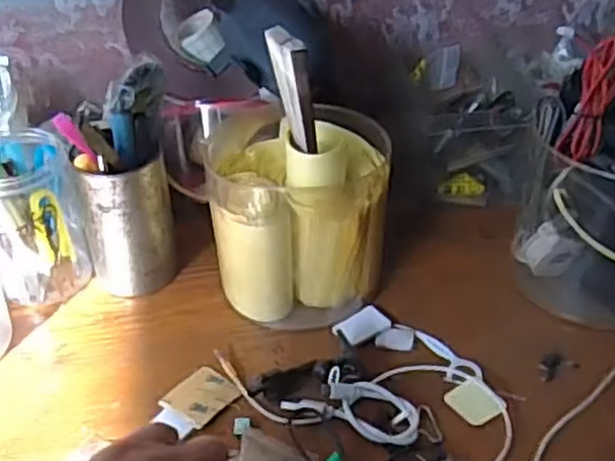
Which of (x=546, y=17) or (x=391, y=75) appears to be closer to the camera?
(x=391, y=75)

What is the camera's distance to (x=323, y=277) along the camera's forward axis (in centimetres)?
54.1

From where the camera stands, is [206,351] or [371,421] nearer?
[371,421]

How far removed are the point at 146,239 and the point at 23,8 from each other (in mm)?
239

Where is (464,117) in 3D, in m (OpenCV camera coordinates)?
(0.128, -0.093, 0.618)

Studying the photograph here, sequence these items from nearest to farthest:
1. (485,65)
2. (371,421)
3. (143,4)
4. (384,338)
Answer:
(371,421), (384,338), (143,4), (485,65)

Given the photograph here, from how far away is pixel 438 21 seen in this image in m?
0.70

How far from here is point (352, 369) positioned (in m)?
0.50

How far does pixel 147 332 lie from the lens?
0.54 m

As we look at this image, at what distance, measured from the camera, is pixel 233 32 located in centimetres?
53.9

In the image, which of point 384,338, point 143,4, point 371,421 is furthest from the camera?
point 143,4

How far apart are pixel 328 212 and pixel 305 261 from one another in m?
0.05

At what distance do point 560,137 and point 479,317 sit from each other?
5.47 inches

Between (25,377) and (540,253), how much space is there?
36.8cm

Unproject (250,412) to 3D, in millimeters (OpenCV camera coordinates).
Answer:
(-37, 117, 482)

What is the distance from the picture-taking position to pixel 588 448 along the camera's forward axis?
1.492ft

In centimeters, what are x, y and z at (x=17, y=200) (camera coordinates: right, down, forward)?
(-20.9, -2.2, 52.9)

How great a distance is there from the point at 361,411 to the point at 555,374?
13.4cm

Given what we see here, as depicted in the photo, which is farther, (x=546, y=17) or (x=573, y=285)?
(x=546, y=17)

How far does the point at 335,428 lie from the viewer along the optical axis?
1.523ft

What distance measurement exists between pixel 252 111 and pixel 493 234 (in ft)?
0.74

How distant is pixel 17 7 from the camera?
616 mm

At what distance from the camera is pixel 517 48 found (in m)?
0.72
